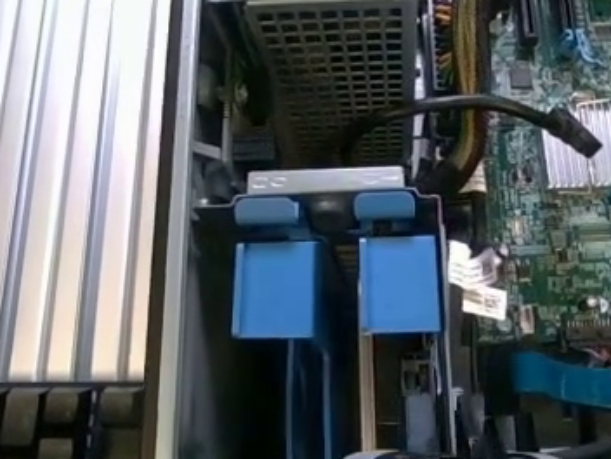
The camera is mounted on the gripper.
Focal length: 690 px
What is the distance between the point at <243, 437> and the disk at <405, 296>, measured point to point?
About 7.5 cm.

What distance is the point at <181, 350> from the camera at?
About 17.3 cm.

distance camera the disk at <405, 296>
About 17.8 cm.

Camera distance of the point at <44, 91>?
About 40.1 cm.

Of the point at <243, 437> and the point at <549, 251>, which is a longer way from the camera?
The point at <549, 251>.

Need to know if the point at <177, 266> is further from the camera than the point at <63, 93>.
No.

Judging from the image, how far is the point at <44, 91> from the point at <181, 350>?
About 27.7 cm.

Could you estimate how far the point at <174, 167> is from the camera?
About 18.4 cm.

